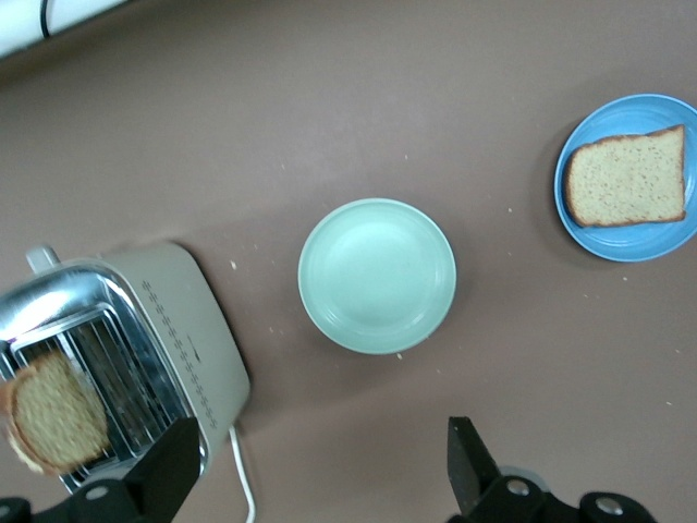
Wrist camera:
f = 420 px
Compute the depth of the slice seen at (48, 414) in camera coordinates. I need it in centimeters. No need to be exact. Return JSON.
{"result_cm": 38}
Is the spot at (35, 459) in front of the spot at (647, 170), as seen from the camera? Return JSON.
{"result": true}
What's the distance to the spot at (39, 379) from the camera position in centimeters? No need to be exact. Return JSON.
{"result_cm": 38}
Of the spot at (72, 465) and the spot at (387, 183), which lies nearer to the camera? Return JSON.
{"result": "spot at (72, 465)"}
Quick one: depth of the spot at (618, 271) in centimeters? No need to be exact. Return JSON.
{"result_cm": 55}
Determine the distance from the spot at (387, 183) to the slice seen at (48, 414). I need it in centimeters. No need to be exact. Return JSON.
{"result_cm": 43}
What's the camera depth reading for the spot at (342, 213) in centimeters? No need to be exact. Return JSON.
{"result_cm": 53}
